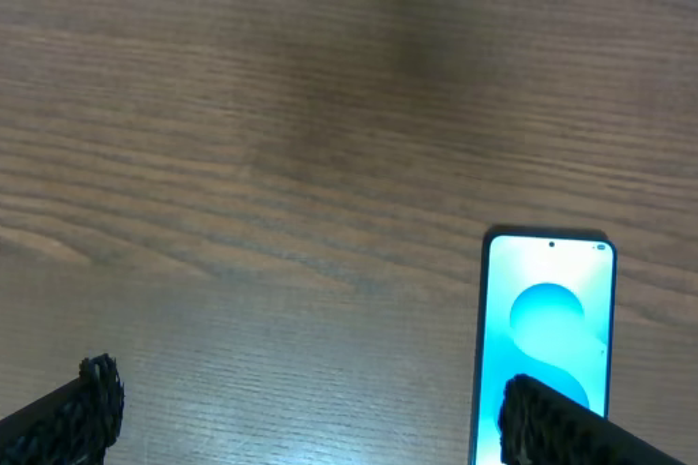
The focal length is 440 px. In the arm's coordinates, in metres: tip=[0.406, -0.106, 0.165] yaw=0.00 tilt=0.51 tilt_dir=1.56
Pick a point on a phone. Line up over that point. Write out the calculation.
Phone: at (547, 284)
Going straight down, the gripper lands at: (306, 316)
Offset right in the image ≈ 0.140 m
Offset up in the image ≈ 0.021 m
Image right, in the arm's axes = (cos(yaw), sin(yaw)) = (cos(0.00), sin(0.00)) = (1.000, 0.000)
Image up, in the arm's axes = (-sin(yaw), cos(yaw)) = (0.000, 1.000)
Move = offset right * image right + offset up * image up = 0.140 * (1.000, 0.000) + 0.021 * (0.000, 1.000) = (0.140, 0.021) m
New position = tip + move = (0.406, -0.106) + (0.140, 0.021) = (0.546, -0.085) m
Distance to move = sqrt(0.140^2 + 0.021^2) = 0.142 m
Lined up to begin with (within 0.02 m)? 0.142 >= 0.02, so no
